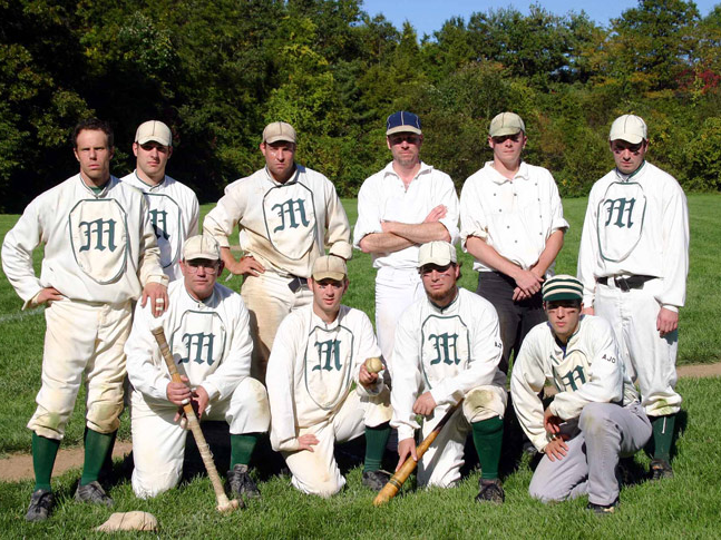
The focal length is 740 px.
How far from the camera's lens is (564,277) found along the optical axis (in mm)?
4835

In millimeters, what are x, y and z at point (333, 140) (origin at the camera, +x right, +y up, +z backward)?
(-1528, 7375, -42149)

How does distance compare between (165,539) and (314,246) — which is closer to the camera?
(165,539)

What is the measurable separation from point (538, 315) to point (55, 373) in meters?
3.40

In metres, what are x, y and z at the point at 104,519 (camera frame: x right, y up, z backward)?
(-1.53, -1.49, -4.40)

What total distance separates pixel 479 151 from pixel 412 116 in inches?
1262

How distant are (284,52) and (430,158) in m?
16.4

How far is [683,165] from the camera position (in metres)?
35.7

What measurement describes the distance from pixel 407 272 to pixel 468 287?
6.95m

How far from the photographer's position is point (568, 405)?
185 inches

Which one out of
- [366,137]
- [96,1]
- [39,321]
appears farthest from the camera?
[366,137]

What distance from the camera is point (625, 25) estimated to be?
165 ft

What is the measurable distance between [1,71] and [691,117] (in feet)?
109

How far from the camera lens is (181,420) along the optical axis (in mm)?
4998

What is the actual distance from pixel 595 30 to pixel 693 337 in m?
47.7

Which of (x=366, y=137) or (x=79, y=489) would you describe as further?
(x=366, y=137)

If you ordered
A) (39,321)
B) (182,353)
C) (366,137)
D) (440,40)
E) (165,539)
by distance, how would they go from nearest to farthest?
1. (165,539)
2. (182,353)
3. (39,321)
4. (366,137)
5. (440,40)

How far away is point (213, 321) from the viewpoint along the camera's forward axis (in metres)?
5.12

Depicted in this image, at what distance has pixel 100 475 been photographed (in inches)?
201

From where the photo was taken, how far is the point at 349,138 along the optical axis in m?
43.0

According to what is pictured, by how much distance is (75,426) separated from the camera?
6218 millimetres

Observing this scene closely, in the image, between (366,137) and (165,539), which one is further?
(366,137)

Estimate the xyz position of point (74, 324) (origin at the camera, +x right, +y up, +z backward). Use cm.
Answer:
(-185, -35, -477)
